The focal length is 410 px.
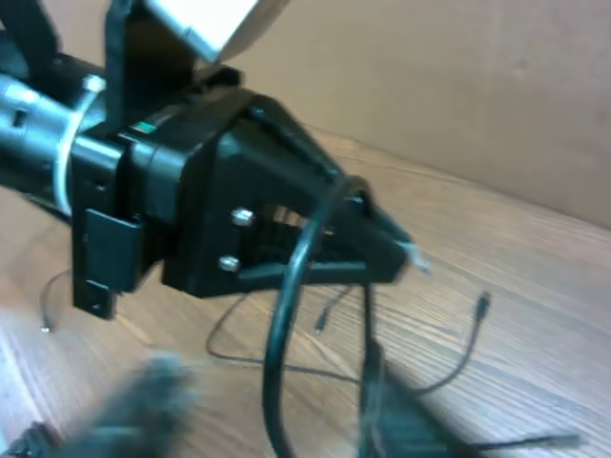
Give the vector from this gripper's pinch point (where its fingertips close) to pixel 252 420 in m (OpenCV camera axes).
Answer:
(-0.068, 0.232, 0.475)

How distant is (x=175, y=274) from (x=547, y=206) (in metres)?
0.667

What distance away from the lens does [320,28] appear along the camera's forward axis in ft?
2.265

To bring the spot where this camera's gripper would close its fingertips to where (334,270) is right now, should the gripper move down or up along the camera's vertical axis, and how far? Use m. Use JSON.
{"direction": "up", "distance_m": 0.019}

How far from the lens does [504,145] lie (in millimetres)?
629

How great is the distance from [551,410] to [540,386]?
2.8cm

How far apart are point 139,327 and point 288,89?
0.558m

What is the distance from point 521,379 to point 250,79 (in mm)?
780

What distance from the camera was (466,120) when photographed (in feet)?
2.101

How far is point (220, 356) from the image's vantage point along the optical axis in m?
0.637

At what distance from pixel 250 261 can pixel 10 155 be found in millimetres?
89

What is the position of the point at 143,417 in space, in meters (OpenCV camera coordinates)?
(-0.027, 0.032, 0.068)

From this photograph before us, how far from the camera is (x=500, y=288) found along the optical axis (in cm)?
60.2

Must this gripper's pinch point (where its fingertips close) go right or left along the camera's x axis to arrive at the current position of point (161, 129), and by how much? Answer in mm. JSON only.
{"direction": "left", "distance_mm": 36}

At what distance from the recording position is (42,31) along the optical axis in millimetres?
137

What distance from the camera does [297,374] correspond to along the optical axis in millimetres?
593

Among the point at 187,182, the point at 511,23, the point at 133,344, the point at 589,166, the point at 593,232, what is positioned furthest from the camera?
the point at 133,344

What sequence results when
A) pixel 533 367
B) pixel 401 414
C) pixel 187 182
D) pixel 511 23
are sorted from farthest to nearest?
pixel 533 367 > pixel 511 23 > pixel 187 182 > pixel 401 414

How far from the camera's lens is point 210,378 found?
0.621m

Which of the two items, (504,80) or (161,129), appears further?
(504,80)

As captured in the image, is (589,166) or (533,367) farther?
(589,166)

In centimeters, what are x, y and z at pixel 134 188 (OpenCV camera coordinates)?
(-4.8, -1.1, 11.3)

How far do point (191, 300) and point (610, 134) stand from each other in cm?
64.7

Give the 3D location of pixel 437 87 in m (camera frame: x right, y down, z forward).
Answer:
(0.196, -0.213, 0.629)

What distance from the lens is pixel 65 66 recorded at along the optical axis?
0.139 m

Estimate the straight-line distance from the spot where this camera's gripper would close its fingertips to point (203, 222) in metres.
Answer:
0.062

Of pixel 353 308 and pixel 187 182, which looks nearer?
pixel 187 182
